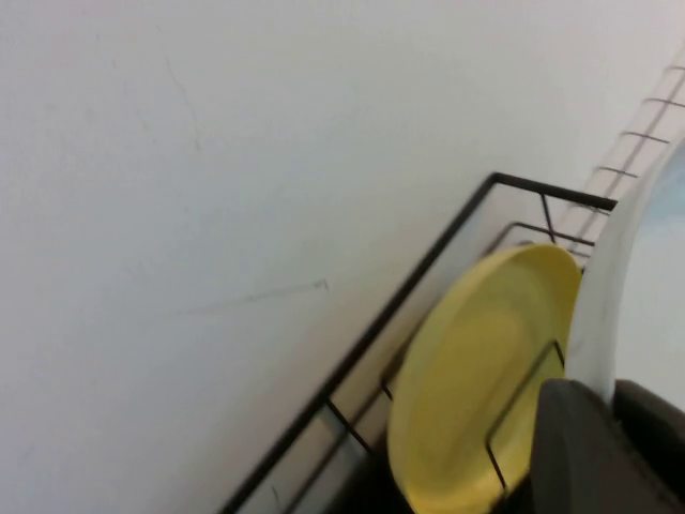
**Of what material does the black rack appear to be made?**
The black rack appears to be made of metal.

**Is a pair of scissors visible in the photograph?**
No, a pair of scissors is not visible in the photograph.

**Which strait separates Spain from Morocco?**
The Strait of Gibraltar separates Spain from Morocco.

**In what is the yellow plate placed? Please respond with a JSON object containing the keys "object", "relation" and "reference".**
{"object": "yellow plate", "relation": "in", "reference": "black rack"}

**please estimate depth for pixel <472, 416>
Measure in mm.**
about 429 mm

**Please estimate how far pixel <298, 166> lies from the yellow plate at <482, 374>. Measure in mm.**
about 183 mm

